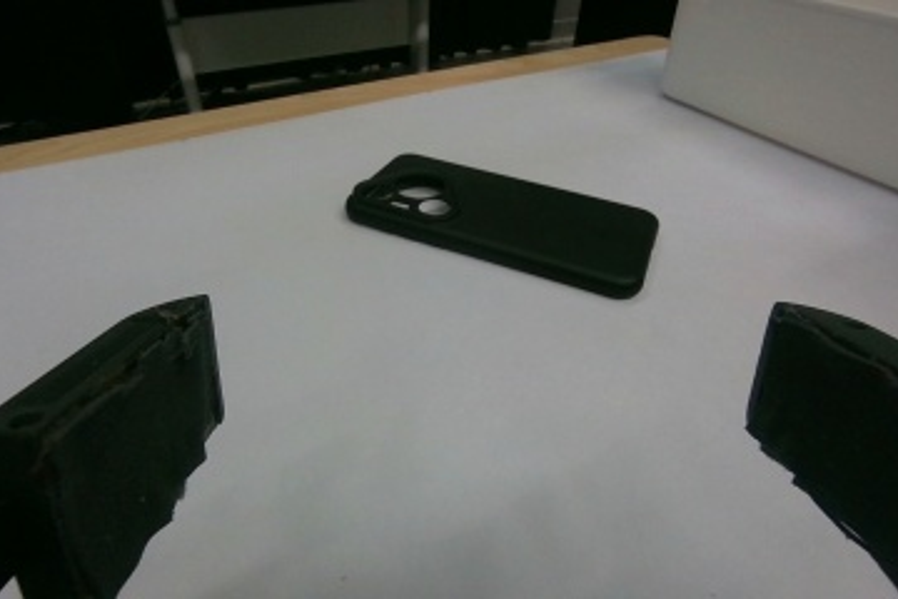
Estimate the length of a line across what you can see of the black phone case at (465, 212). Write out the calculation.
Actual span ≈ 16.3 cm
Edge pixels: (356, 185), (649, 258)
Span in pixels = √((649 − 356)² + (258 − 185)²) = 302 px
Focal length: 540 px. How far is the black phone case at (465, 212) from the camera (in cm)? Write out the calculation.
Distance from the camera = focal length × actual span ÷ span in pixels = 540 × 16.3 ÷ 302 = 29.1 cm
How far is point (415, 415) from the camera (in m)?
0.20
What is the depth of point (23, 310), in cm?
24.1
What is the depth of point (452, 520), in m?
0.17
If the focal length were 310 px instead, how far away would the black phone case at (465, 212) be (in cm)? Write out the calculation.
Distance from the camera = focal length × actual span ÷ span in pixels = 310 × 16.3 ÷ 302 = 16.7 cm
